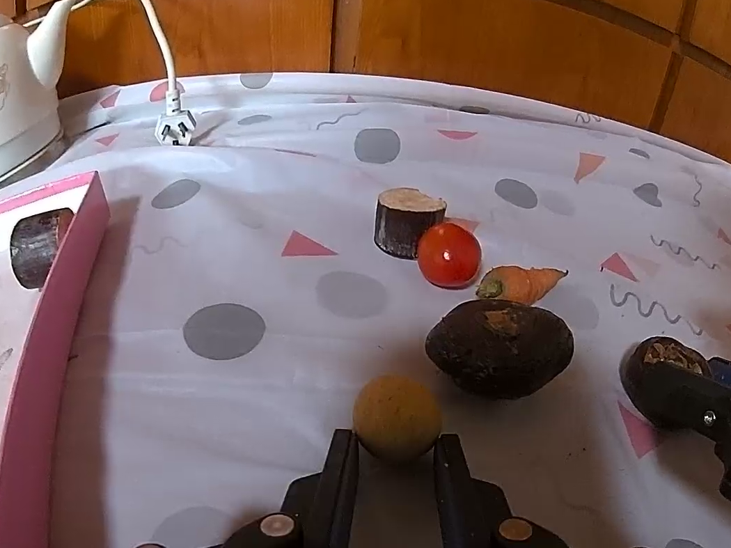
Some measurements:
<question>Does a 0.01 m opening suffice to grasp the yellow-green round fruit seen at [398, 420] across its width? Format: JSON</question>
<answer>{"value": false}</answer>
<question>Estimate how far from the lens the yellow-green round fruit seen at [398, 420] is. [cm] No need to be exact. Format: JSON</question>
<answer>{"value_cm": 11}</answer>
